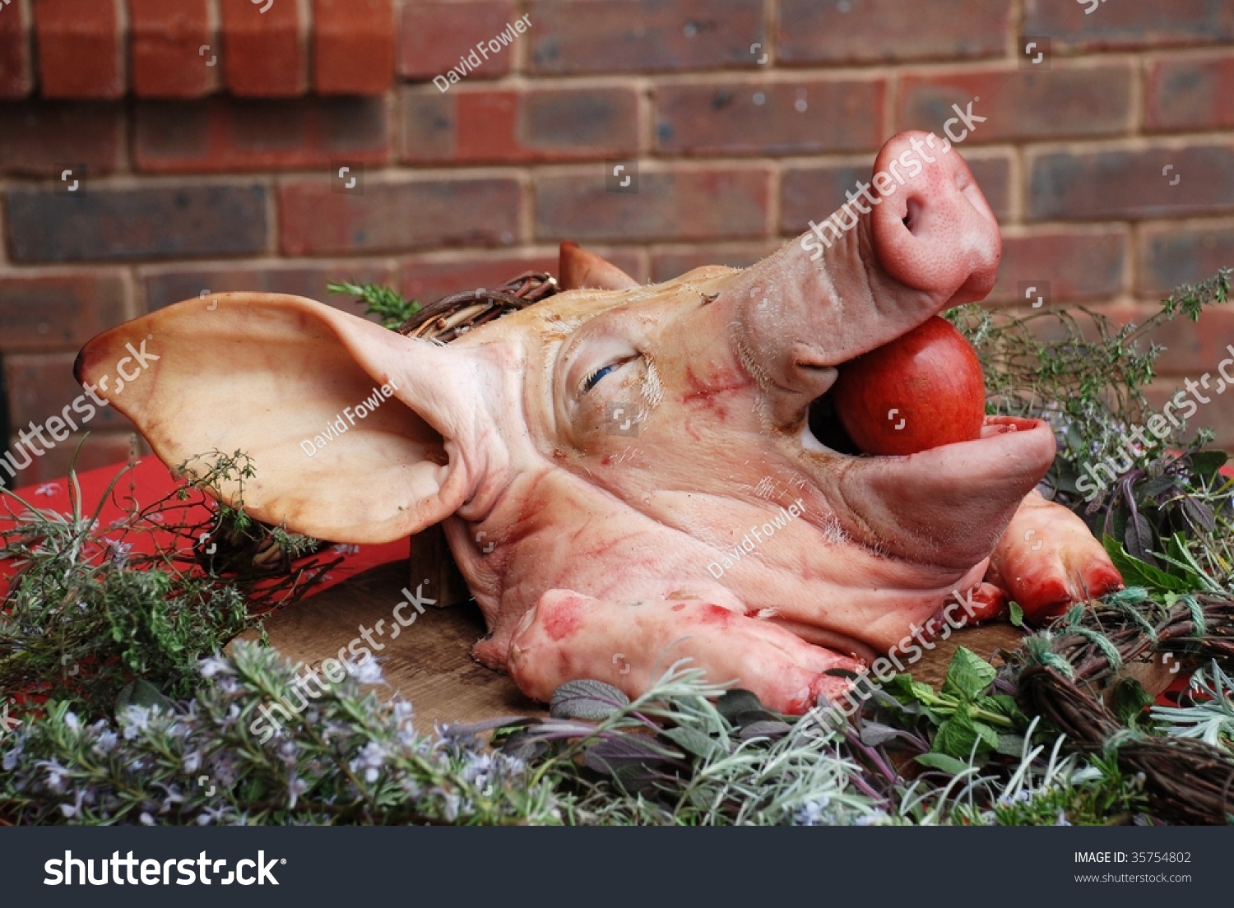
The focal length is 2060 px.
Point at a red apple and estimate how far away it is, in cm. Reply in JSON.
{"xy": [912, 392], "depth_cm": 95.0}
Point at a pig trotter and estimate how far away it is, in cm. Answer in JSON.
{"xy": [666, 641], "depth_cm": 93.3}
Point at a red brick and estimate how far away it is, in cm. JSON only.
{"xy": [262, 279], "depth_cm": 164.2}
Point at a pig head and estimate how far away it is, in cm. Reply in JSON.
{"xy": [641, 451], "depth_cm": 100.1}
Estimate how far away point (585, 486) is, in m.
1.013
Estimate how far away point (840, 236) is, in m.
0.947
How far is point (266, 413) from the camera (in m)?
1.054
